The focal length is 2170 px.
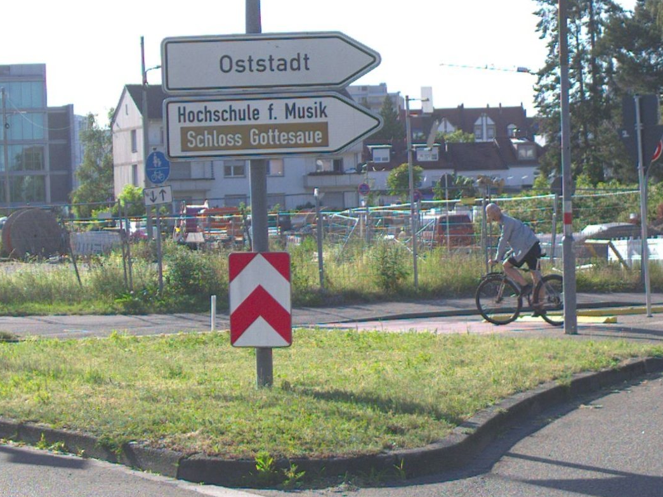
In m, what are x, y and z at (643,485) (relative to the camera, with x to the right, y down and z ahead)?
(1.75, 1.33, 12.29)

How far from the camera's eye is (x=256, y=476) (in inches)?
511

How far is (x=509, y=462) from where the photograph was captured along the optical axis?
13581mm

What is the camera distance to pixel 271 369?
19.2 meters

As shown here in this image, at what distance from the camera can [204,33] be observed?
17.4 metres

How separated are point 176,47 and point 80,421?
321 centimetres

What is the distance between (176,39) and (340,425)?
4260 millimetres

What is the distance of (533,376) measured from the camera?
17.7 m

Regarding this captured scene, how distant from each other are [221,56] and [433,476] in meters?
5.46

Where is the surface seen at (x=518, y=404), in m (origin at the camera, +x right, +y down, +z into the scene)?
(1.34, 1.12, 15.68)

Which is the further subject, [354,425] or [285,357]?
[285,357]

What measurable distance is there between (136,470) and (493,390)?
3.88 meters

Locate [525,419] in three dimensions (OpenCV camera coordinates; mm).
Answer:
(1398, 1230, 15684)

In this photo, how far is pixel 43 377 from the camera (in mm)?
18480

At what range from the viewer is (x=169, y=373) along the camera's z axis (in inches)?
759

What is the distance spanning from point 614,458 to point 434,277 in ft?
82.5

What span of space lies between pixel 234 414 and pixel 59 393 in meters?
3.02

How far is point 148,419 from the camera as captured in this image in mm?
15040

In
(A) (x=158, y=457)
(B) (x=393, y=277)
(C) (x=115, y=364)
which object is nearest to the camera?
(A) (x=158, y=457)

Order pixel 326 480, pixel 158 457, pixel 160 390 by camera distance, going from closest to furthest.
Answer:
pixel 326 480 < pixel 158 457 < pixel 160 390

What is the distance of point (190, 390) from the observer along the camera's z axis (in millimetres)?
16810

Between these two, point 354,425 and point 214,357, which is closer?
point 354,425

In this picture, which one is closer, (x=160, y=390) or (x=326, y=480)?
(x=326, y=480)
